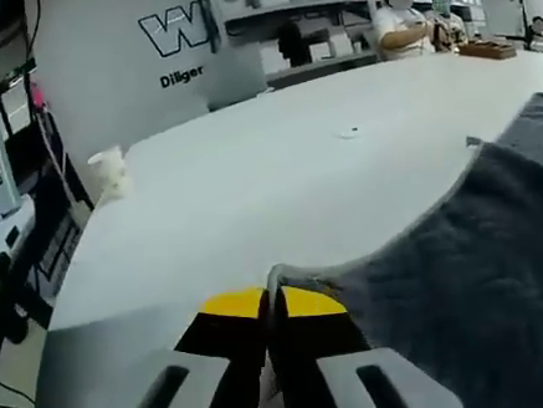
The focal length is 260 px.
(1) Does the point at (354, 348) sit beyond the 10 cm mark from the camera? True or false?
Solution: False
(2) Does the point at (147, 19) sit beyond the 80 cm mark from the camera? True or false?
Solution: True
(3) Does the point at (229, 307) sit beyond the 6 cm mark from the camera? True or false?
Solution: True
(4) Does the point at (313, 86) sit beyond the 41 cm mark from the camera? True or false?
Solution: True
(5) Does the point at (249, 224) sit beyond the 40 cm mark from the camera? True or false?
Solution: False
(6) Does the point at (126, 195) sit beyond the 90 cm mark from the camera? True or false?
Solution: False
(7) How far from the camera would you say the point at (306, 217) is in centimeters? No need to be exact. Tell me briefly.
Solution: About 26 cm from the camera.
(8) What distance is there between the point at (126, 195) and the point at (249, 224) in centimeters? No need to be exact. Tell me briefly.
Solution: Roughly 30 cm in a straight line.
